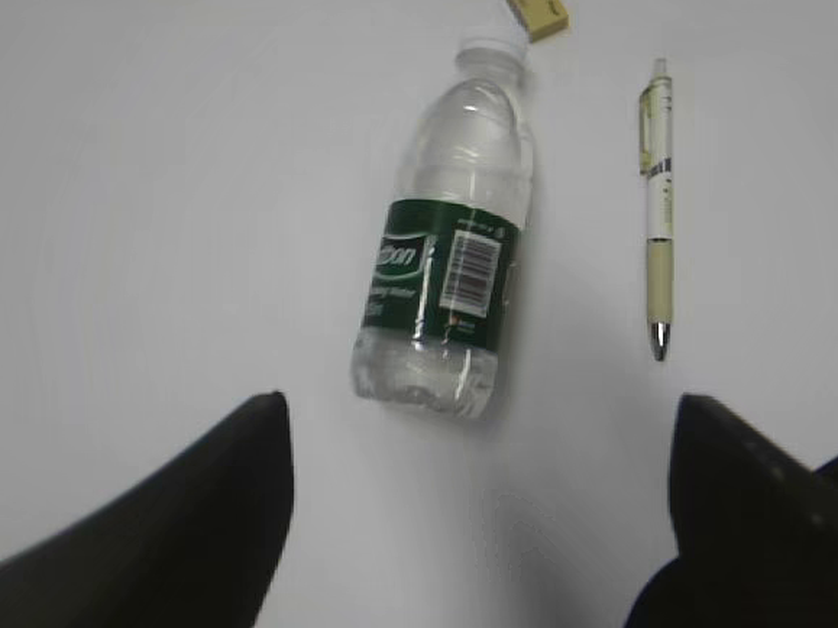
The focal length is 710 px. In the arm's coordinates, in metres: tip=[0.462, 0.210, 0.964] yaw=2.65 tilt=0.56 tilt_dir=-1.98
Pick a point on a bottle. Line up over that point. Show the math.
Bottle: pixel (426, 346)
Where the gripper would land: (491, 420)
Gap right in the image ≈ -0.024 m
Gap up in the image ≈ 0.028 m
Image right, in the arm's axes = (cos(yaw), sin(yaw)) = (cos(2.65), sin(2.65)) = (-0.882, 0.472)
Image up, in the arm's axes = (-sin(yaw), cos(yaw)) = (-0.472, -0.882)
Move = gap right · image right + gap up · image up = -0.024 · (-0.882, 0.472) + 0.028 · (-0.472, -0.882) = (0.008, -0.036) m
Goal = tip + move = (0.462, 0.210) + (0.008, -0.036) = (0.470, 0.174) m
Length of the move = √(0.008² + (-0.036)²) = 0.037 m
Lined up to begin with (within 0.02 m)? 0.037 ≥ 0.02, so no
